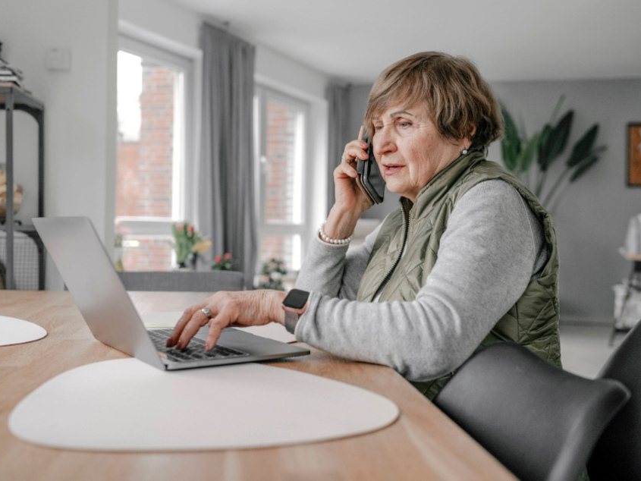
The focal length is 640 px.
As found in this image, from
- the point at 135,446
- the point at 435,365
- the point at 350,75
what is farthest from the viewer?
the point at 350,75

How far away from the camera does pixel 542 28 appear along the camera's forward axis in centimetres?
521

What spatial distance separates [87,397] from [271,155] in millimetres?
5975

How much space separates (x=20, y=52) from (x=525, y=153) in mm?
5219

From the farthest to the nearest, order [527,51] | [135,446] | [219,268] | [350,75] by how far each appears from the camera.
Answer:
[350,75]
[527,51]
[219,268]
[135,446]

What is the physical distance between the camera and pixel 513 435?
2.41 ft

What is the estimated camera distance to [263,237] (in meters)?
6.51

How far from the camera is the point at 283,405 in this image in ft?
2.22

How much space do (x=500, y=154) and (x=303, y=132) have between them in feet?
7.32

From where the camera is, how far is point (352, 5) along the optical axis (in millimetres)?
4690

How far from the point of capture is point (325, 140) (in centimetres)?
706

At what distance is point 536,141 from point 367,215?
7.11ft

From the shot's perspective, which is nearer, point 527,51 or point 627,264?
point 527,51

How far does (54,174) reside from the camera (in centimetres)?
282

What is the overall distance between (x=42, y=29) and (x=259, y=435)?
2705mm

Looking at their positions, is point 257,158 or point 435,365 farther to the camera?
point 257,158

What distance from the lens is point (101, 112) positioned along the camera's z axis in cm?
282

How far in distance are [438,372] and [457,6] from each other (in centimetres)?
428

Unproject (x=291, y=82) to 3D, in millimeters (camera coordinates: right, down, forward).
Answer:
(-287, -1574, 6396)

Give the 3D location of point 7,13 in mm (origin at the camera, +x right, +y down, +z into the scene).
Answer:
(-1351, -982, 2767)

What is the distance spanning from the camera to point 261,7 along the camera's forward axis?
4816 millimetres

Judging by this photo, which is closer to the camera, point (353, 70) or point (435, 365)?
point (435, 365)

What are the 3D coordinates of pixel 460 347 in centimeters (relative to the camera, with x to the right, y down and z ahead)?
(20, 15, 91)
